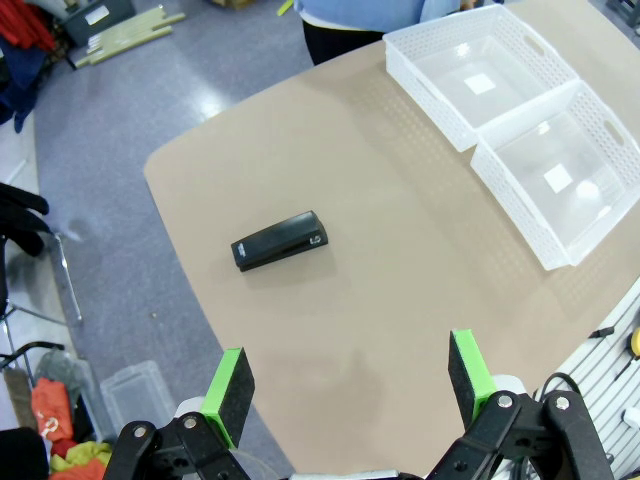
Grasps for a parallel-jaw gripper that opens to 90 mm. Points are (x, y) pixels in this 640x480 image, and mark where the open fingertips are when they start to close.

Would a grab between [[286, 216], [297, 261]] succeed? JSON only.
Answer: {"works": true}

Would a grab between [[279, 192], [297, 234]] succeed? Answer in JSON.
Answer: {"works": false, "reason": "finger_hits_object"}

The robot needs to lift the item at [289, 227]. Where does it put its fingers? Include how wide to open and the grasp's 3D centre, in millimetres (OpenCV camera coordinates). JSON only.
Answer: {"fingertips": [[264, 221], [295, 266]], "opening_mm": 73, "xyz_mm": [-53, -2, 454]}

